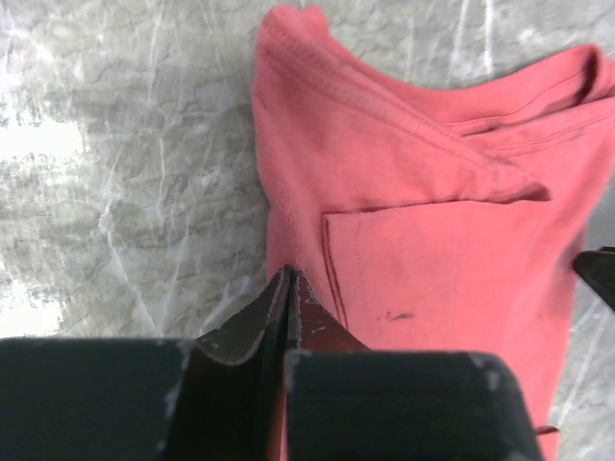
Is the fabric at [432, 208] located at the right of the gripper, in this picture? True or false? True
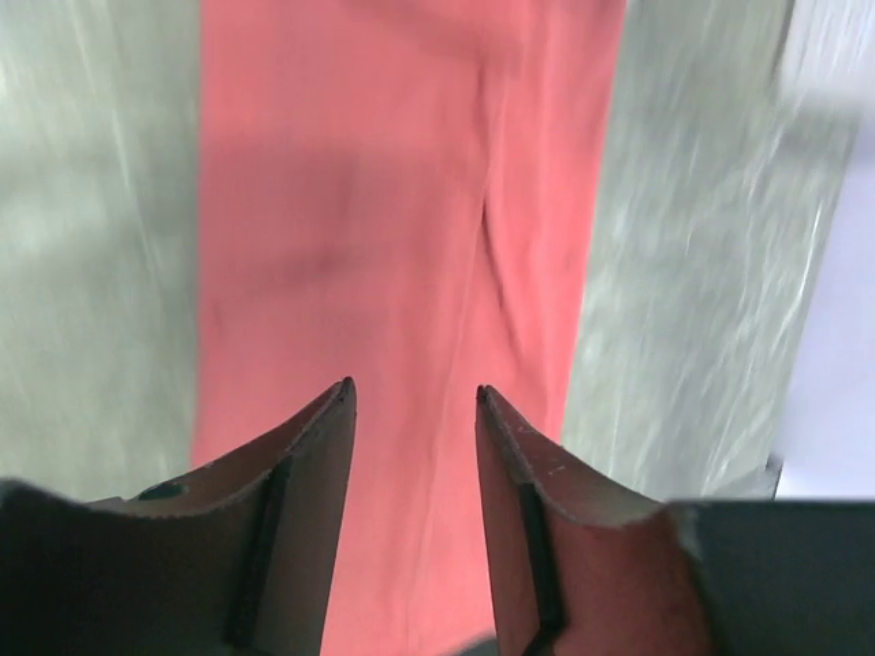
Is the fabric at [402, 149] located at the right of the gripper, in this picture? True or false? False
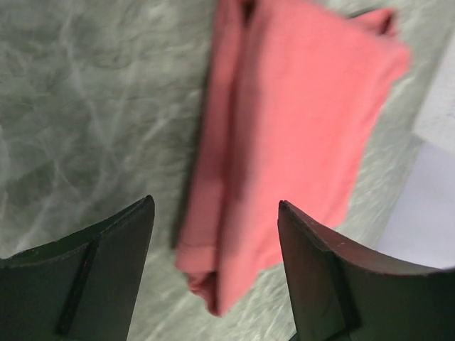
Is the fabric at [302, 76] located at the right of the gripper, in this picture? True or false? True
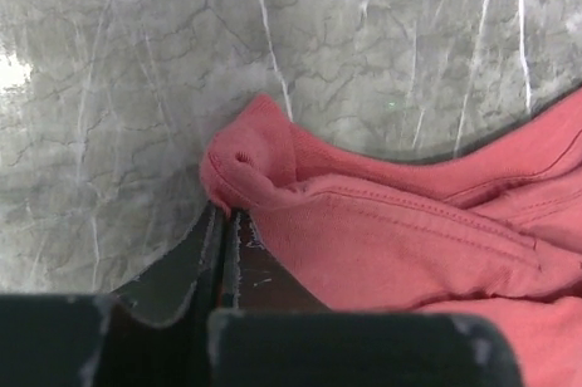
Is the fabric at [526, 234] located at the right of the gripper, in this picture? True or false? True
